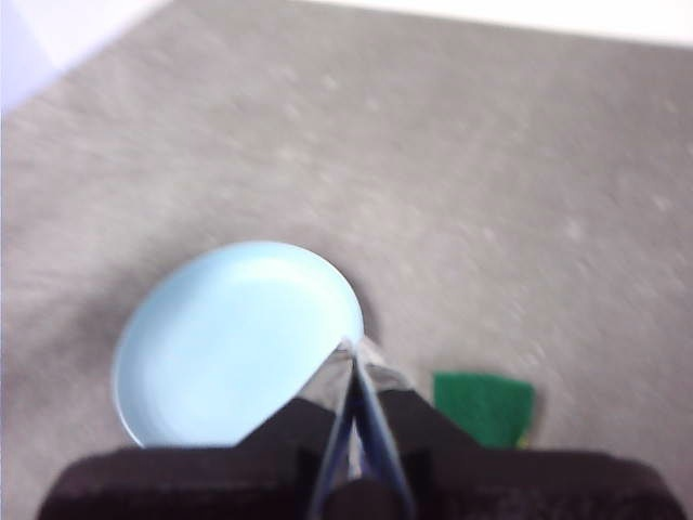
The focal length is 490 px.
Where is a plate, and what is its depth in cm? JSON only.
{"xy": [234, 336], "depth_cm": 41.7}
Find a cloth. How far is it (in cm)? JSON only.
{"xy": [485, 407], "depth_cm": 31.7}
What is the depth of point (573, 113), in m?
0.544
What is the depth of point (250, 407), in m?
0.374
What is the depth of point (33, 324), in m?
0.459
